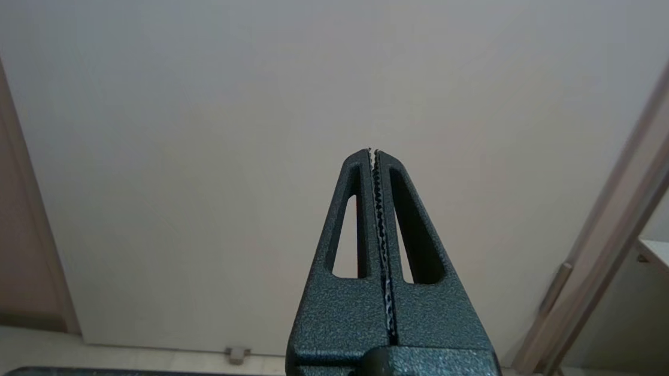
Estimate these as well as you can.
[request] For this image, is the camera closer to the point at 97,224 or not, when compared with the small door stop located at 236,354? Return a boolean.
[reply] true
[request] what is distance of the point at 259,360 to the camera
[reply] about 81 centimetres
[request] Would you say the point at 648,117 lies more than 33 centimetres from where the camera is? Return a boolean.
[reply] true
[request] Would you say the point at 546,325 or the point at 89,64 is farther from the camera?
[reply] the point at 546,325
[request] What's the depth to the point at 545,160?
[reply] about 59 centimetres
